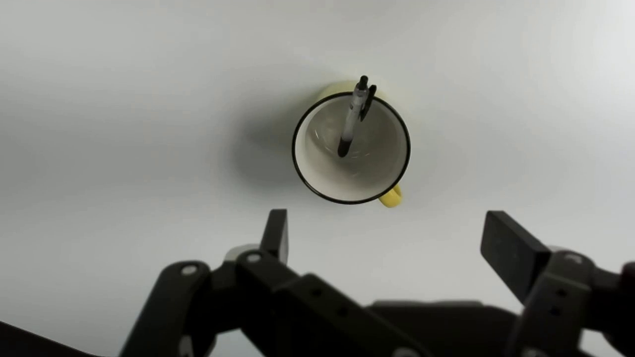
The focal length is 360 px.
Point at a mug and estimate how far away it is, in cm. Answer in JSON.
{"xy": [355, 179], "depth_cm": 34.3}
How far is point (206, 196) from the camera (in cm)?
42.6
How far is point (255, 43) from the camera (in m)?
0.34
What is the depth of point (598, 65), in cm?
33.0
